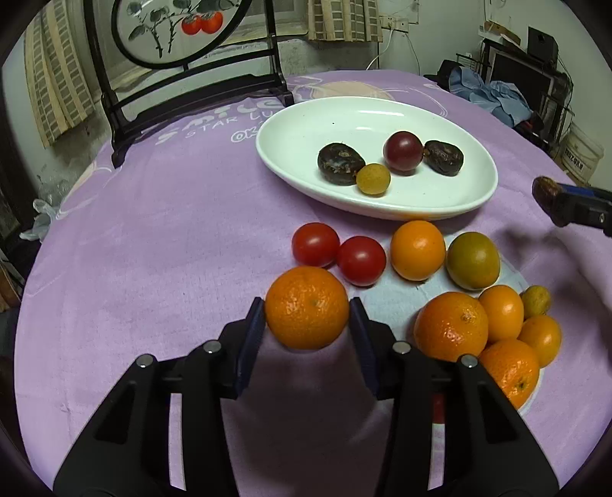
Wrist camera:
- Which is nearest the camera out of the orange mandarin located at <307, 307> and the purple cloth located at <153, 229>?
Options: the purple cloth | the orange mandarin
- the orange mandarin
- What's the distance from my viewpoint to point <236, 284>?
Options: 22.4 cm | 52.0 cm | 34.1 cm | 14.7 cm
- 14.7 cm
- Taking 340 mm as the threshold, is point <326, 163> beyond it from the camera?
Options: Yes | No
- No
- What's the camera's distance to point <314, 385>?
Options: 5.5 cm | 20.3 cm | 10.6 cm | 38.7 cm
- 10.6 cm
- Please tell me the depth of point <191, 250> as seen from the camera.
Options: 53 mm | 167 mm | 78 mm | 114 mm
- 167 mm
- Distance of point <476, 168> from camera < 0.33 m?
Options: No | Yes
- Yes
